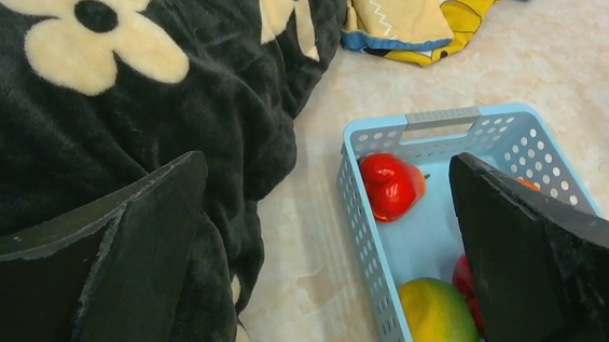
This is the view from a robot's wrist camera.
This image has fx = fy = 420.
<question>Taking leftward in the camera view as positive, is the sideways position of the red fruit located at (396, 185) minus that of the gripper negative or positive?</question>
<answer>Negative.</answer>
<question>Looking at a transparency of this image from the side where it reads correctly, is the blue basket located at (417, 246) to the left or right?</question>
<answer>Right.</answer>
